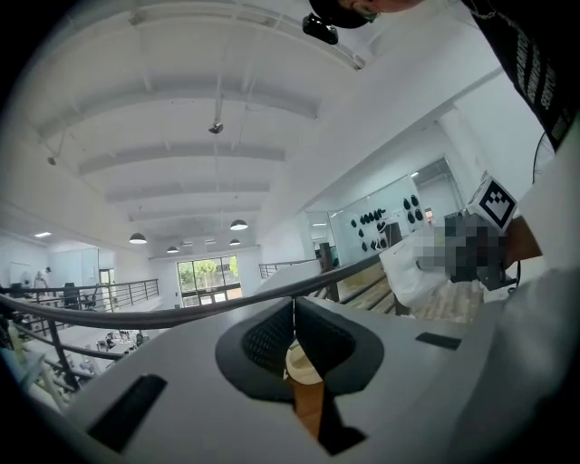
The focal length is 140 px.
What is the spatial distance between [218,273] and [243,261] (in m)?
1.338

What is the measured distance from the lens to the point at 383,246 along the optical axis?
3.136 m

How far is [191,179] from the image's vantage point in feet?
10.765

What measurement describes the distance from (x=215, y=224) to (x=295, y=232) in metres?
4.032

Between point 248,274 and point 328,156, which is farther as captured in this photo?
point 248,274

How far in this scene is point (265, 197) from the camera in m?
5.057

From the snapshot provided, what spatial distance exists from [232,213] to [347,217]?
14.352ft

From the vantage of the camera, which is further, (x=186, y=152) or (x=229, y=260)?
(x=229, y=260)

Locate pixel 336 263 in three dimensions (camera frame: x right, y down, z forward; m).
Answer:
(1.434, 1.031, 4.183)

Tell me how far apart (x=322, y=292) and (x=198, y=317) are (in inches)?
86.79

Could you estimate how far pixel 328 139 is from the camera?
1.993m

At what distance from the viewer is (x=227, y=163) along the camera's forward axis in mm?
3109

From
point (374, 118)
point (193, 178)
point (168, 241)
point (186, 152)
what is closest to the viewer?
point (374, 118)

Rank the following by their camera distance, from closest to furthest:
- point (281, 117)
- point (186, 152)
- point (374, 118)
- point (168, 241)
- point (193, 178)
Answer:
point (374, 118) < point (281, 117) < point (186, 152) < point (193, 178) < point (168, 241)

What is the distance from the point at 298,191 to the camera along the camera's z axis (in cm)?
301.5

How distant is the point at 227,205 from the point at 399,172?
217.38 inches

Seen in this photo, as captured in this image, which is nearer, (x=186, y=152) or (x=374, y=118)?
(x=374, y=118)

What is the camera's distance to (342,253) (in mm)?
4100

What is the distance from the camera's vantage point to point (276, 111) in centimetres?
183.9

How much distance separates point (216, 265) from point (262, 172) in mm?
4804

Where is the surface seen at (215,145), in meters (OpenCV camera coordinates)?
(-1.222, -1.372, 1.818)

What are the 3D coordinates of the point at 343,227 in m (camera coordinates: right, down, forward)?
(1.680, -0.099, 4.239)

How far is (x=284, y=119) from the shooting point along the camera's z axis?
2.059 metres
